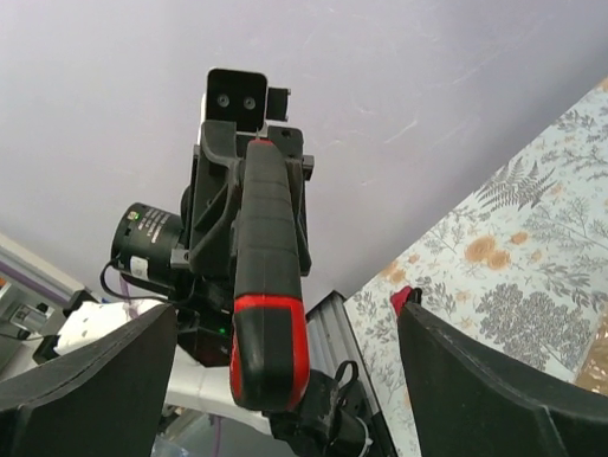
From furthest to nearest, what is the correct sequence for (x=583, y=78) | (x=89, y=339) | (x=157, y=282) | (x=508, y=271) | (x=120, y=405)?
(x=583, y=78)
(x=508, y=271)
(x=89, y=339)
(x=157, y=282)
(x=120, y=405)

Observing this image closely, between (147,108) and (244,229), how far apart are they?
59.0cm

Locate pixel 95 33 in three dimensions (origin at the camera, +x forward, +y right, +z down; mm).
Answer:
(608, -273, -253)

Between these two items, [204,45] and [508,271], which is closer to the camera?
[508,271]

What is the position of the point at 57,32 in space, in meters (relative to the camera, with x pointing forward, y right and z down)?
(0.601, -0.319, -0.252)

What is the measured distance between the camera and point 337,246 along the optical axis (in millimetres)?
801

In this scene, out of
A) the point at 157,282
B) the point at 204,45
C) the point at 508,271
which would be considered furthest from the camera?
the point at 204,45

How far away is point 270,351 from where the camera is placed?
0.098m

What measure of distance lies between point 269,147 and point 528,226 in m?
0.513

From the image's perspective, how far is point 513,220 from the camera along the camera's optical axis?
0.640 meters

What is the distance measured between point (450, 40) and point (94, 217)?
1.945ft

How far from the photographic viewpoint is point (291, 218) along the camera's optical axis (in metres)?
0.143

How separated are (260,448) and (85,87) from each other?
0.594 m

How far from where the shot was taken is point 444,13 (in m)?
0.667

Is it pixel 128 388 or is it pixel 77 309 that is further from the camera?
pixel 77 309

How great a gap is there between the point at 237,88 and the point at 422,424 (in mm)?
260

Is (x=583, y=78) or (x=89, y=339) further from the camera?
(x=583, y=78)

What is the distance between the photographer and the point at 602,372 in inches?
8.57

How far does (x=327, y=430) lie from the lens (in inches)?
19.53

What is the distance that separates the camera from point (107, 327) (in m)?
0.460

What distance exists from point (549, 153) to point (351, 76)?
11.91 inches

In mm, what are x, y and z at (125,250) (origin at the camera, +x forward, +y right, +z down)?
(341, -132, 16)

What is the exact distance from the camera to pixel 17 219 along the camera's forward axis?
0.700 m
